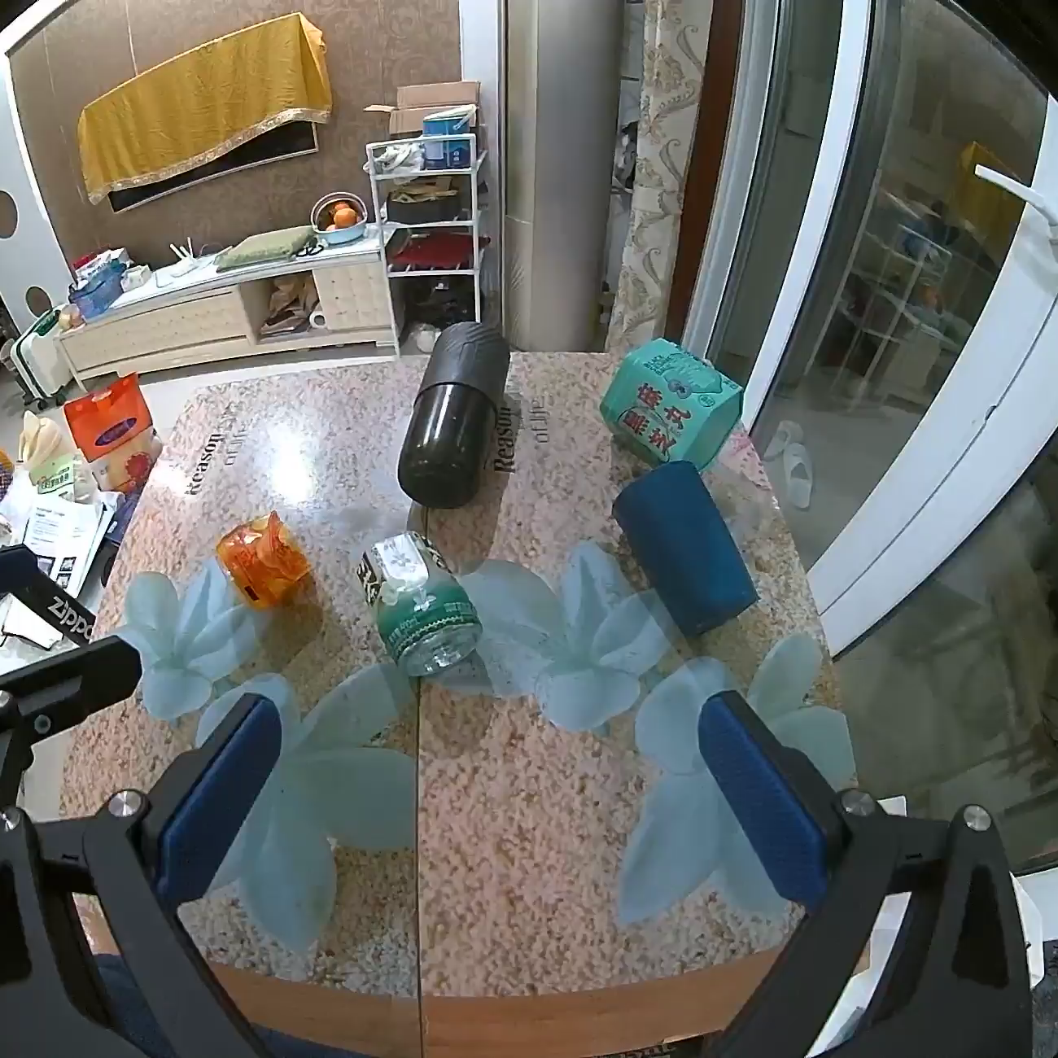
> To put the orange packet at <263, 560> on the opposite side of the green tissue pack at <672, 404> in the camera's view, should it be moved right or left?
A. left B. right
B. right
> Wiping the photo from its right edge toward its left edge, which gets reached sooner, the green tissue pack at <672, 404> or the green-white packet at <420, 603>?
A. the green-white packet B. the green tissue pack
B. the green tissue pack
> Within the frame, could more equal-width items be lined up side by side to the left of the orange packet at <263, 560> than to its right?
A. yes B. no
B. no
